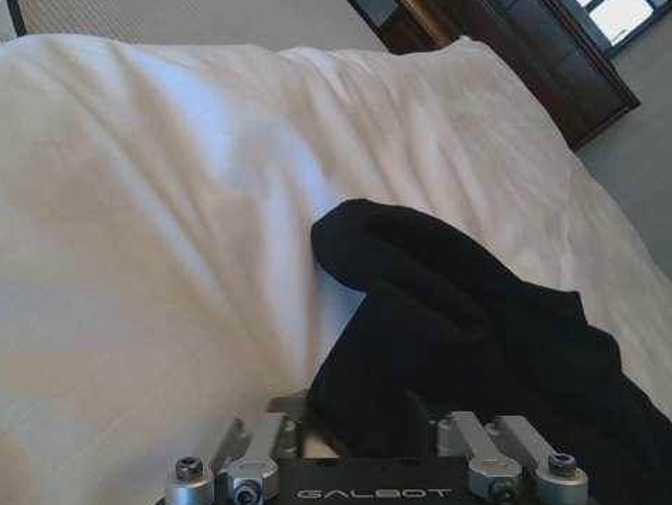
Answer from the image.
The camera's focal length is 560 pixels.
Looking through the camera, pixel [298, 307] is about 23 centimetres away.
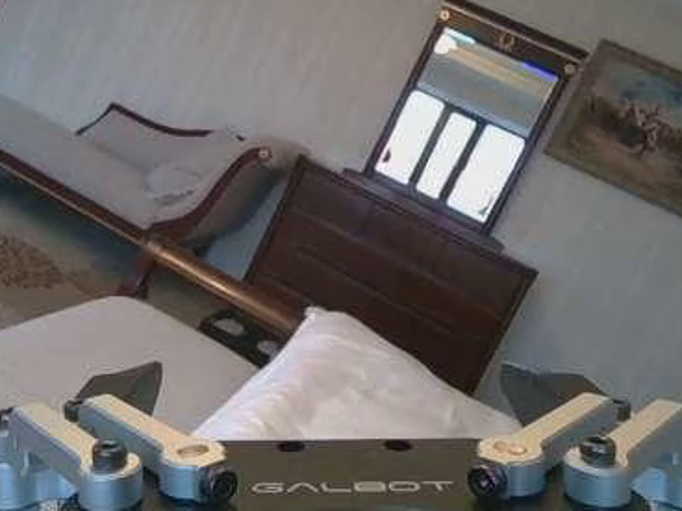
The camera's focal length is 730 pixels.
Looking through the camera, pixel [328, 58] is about 373 centimetres away.
